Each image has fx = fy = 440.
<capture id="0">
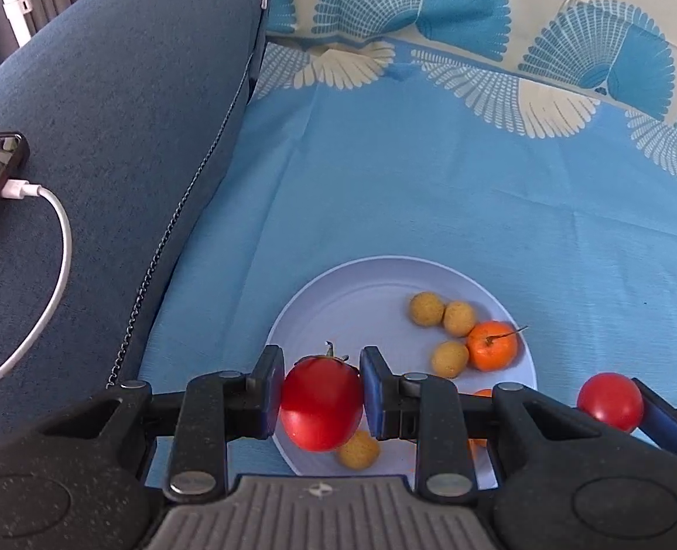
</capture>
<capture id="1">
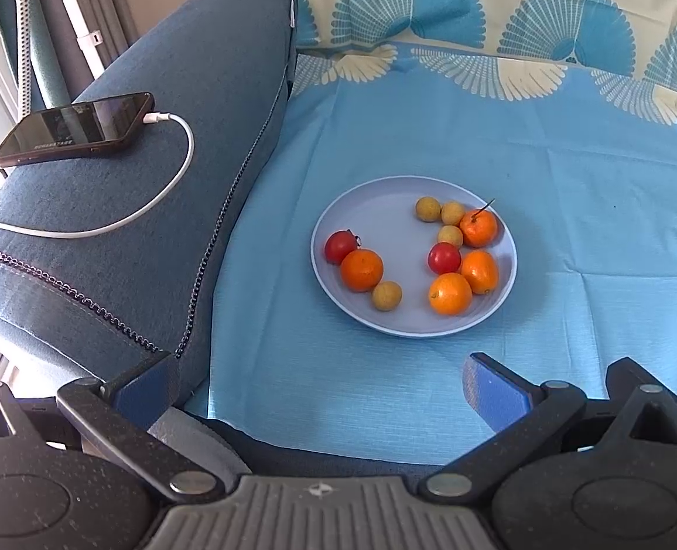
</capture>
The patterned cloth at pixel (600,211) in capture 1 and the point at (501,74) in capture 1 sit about 30.3cm from each other.
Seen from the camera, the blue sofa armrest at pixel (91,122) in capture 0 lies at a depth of 23.9cm.
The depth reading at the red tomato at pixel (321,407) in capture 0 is 13.2cm.
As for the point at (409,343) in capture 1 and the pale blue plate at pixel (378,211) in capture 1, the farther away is the pale blue plate at pixel (378,211) in capture 1.
